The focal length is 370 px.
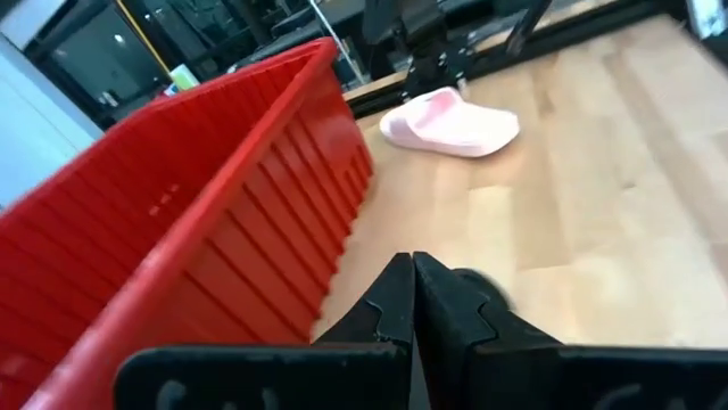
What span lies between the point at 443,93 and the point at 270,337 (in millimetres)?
429

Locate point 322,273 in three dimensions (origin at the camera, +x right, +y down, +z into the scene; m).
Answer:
(-0.052, 0.075, 0.426)

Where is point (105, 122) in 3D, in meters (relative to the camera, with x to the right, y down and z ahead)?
(-3.527, -1.164, 4.903)

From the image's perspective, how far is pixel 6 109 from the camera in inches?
158.11

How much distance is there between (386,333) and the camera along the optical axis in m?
0.062

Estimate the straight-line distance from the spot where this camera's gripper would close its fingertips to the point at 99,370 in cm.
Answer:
18.0

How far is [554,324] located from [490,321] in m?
0.273

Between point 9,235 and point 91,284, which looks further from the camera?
point 91,284

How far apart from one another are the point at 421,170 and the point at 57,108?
5.644 meters

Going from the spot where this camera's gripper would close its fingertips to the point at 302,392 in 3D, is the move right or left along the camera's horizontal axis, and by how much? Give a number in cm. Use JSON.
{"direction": "left", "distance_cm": 1.6}

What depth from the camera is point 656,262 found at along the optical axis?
0.293m

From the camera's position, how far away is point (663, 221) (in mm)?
315

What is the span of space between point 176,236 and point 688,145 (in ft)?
1.534

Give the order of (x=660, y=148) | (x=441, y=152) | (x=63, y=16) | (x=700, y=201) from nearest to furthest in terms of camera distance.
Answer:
(x=700, y=201)
(x=660, y=148)
(x=441, y=152)
(x=63, y=16)

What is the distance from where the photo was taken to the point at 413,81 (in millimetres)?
728

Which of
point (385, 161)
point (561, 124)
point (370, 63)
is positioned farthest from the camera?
point (370, 63)

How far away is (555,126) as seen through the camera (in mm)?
473

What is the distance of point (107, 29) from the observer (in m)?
4.182

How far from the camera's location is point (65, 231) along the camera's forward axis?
544 mm

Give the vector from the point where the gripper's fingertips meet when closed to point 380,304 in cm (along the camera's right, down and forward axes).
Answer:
(-0.8, -0.1, -3.8)

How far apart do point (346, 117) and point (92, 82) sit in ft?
18.236

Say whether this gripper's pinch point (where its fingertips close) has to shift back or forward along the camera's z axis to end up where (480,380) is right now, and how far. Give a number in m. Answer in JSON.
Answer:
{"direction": "back", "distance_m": 0.060}

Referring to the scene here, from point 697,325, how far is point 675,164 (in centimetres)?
17.4

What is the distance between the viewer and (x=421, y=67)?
684mm

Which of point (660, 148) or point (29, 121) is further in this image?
point (29, 121)

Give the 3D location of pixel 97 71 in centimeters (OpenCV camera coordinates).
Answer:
(-335.6, -171.1, 452.3)

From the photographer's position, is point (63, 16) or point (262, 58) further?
point (63, 16)
